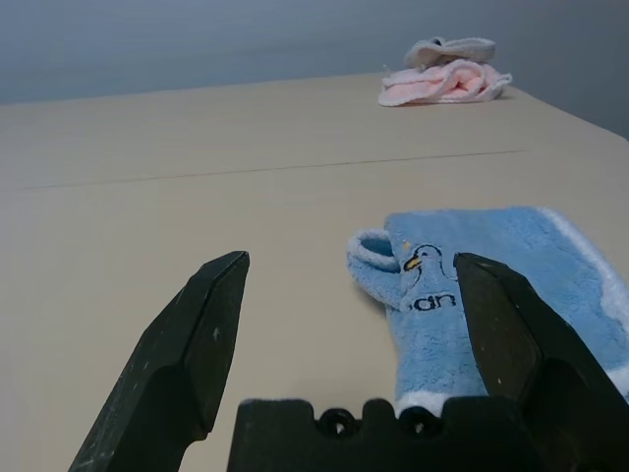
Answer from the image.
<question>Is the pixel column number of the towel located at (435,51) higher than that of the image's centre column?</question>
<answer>Yes.</answer>
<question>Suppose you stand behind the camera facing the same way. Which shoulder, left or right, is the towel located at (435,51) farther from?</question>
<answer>Left.</answer>
